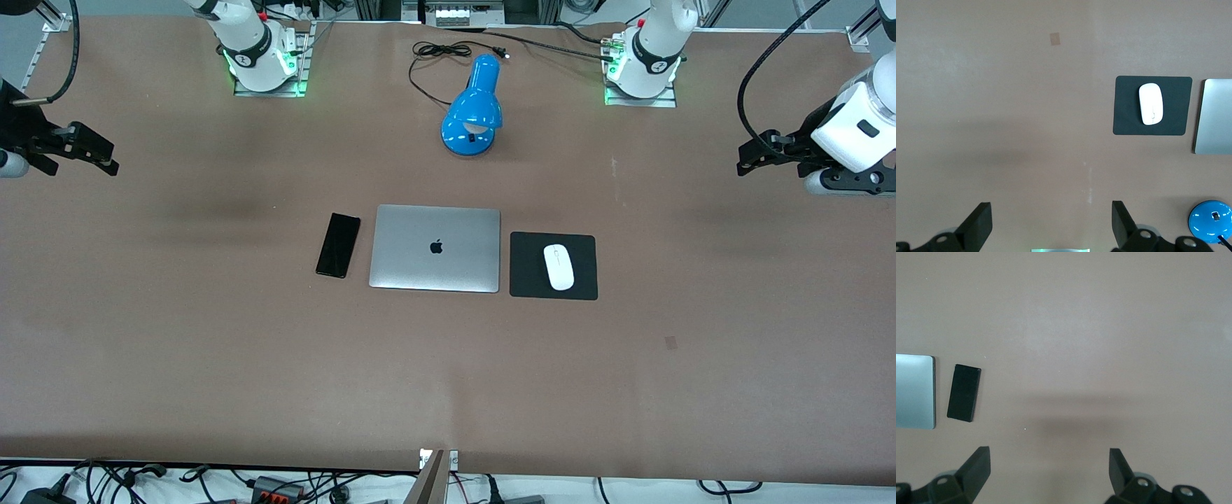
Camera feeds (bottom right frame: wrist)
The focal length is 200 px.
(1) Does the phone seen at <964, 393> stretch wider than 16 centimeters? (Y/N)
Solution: N.
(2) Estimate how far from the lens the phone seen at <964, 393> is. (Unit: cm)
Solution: 57.1 centimeters.
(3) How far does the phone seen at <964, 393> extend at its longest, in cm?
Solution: 15.5 centimeters.
